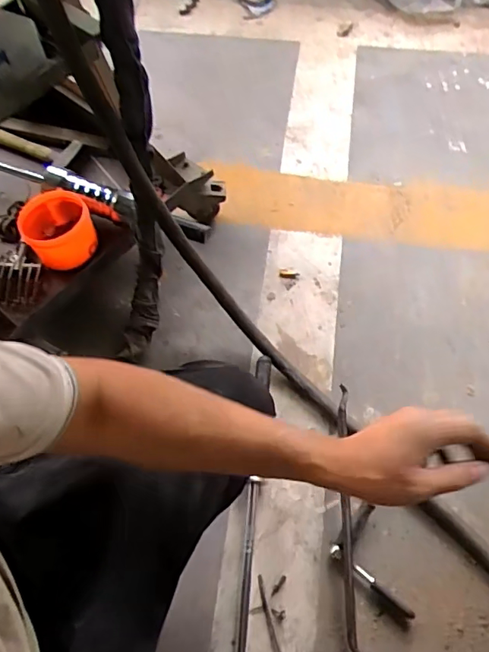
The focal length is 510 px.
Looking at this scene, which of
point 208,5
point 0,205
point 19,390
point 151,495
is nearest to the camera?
point 19,390

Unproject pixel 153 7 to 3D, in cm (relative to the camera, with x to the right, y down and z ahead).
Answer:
(-20.2, -70.8, 114.6)

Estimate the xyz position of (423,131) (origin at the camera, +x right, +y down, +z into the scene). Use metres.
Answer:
(0.397, -0.432, 1.141)

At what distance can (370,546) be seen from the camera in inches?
31.02

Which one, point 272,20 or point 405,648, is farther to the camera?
point 272,20

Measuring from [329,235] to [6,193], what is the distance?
1.980 feet

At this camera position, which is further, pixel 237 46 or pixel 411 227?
pixel 237 46

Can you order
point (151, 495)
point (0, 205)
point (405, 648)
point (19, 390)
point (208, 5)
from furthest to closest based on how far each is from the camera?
point (208, 5) → point (0, 205) → point (405, 648) → point (151, 495) → point (19, 390)

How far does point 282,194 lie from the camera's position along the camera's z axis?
1.076 metres

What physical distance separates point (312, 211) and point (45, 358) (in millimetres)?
784

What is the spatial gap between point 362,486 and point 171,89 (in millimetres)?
990

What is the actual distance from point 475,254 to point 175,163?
0.612m

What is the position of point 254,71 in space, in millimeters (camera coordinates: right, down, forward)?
(23, -564, 1138)

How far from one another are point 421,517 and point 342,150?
0.764 m

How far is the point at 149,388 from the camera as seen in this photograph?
428 millimetres

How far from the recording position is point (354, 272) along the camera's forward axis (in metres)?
1.008

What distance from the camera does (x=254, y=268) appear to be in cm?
100.5

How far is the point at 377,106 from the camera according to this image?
46.46 inches

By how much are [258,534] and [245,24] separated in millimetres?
1104

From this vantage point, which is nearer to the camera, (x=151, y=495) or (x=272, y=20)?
(x=151, y=495)

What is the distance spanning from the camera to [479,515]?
2.642 ft

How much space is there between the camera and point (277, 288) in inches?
39.04

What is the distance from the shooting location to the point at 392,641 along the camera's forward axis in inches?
29.49
